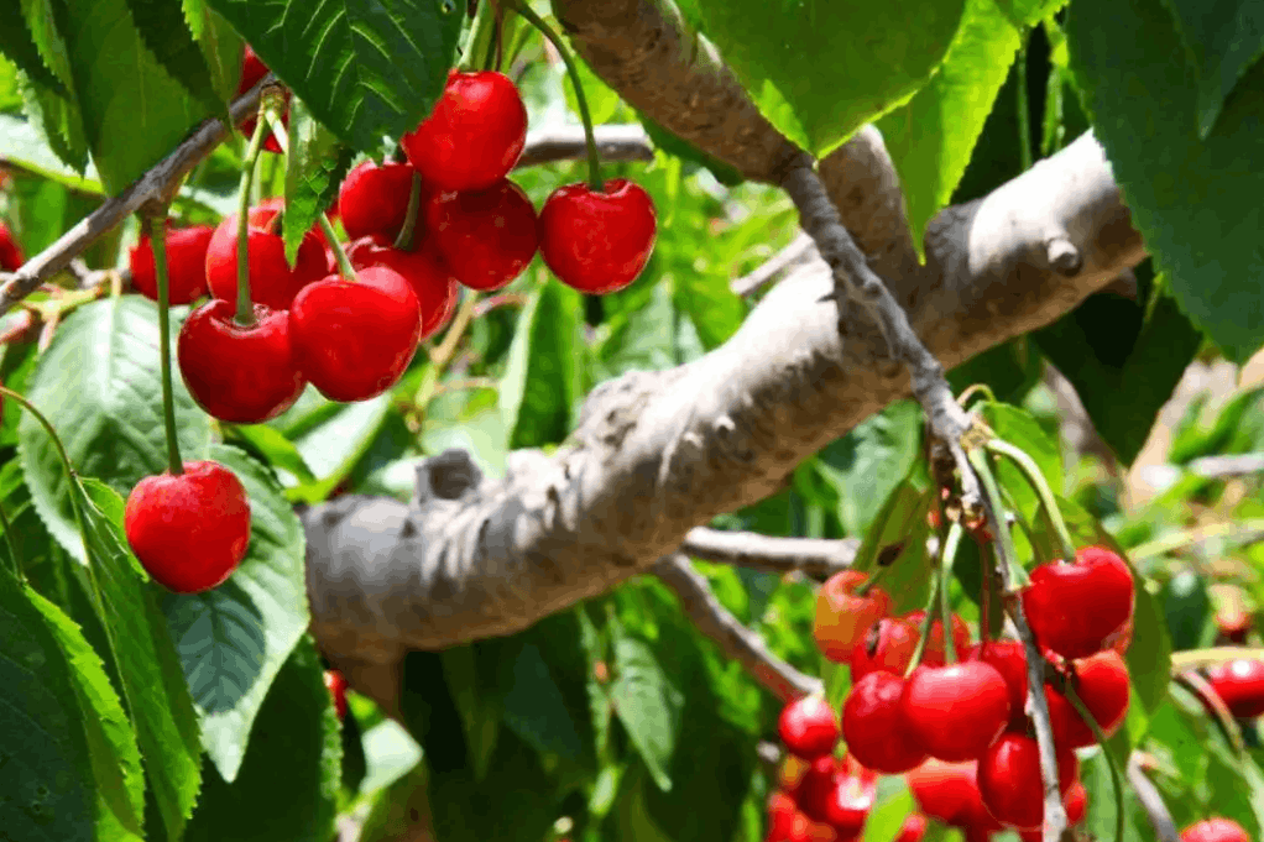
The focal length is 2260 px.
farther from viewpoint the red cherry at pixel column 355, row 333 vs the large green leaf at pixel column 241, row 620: large green leaf
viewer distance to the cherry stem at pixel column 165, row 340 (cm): 37
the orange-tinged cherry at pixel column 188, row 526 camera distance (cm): 39
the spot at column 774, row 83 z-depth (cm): 31
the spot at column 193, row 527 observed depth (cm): 39
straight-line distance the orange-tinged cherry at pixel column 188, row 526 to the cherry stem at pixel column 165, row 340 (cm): 4
